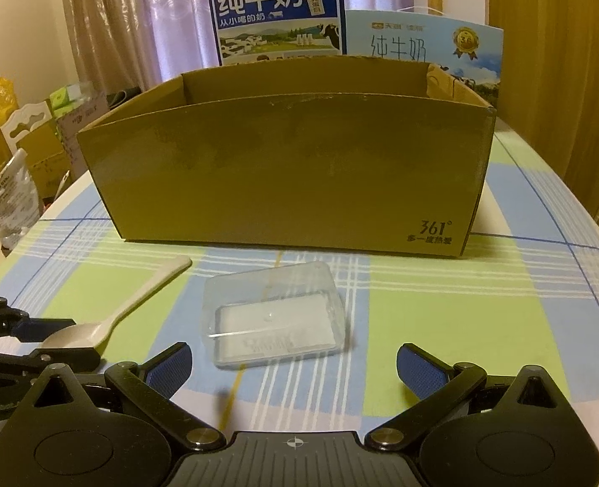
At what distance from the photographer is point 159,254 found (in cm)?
28.1

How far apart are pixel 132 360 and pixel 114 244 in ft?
0.534

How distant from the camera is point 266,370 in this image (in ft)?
0.595

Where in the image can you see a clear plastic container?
[274, 315]

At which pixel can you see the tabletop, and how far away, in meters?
(442,315), 0.202 meters

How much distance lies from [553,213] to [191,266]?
40.6cm

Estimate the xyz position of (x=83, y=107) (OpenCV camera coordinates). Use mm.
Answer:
(-869, -578, 971)

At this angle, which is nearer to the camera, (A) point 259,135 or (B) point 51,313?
(A) point 259,135

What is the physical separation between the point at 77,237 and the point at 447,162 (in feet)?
1.314

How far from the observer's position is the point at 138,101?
0.298m

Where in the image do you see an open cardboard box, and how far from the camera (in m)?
(287, 172), 0.221 m

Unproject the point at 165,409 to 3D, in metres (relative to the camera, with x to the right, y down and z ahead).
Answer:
(-0.033, 0.039, 0.063)

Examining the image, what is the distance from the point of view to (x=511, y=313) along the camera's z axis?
0.195 metres

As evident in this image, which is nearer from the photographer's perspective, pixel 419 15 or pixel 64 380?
pixel 64 380

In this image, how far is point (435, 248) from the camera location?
241mm

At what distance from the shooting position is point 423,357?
10.8 cm

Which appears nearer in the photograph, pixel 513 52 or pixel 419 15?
pixel 419 15

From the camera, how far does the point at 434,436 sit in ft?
0.168

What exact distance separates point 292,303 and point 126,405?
0.522ft

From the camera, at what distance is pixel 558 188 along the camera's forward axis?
333 millimetres
